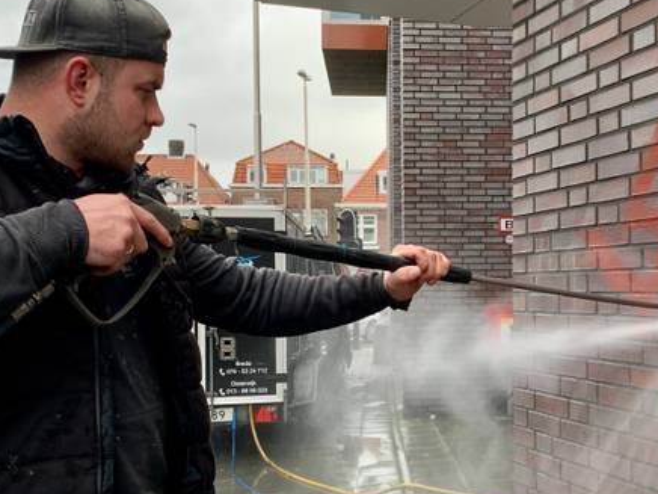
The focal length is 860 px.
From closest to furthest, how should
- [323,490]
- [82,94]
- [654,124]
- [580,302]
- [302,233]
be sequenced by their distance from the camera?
[82,94] < [654,124] < [580,302] < [323,490] < [302,233]

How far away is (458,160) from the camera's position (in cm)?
1019

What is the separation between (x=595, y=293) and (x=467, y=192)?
713cm

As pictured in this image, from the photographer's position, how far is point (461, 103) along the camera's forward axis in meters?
10.2

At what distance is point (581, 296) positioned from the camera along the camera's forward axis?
265 cm

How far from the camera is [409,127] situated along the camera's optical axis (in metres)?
10.1

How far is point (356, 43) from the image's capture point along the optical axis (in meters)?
14.4

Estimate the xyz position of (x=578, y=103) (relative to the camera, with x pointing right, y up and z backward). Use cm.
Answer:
(97, 56, -327)

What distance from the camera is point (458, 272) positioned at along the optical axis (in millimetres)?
2630

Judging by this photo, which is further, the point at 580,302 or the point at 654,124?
the point at 580,302

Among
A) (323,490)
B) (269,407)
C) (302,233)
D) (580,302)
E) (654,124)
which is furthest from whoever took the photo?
(302,233)

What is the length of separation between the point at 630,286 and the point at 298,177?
61.3 metres

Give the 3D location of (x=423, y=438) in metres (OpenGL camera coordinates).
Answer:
(1.03, -2.08, -9.24)

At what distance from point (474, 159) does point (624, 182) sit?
288 inches

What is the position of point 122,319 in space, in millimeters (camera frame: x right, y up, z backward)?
(-521, -185, -2233)

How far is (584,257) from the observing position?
3238mm

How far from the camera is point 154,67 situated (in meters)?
2.15

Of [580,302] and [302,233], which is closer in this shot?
[580,302]

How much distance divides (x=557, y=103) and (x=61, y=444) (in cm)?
234

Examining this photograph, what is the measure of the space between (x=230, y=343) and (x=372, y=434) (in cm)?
225

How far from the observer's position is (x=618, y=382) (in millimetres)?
3020

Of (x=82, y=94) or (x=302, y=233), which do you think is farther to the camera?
(x=302, y=233)

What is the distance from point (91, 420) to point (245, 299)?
2.73ft
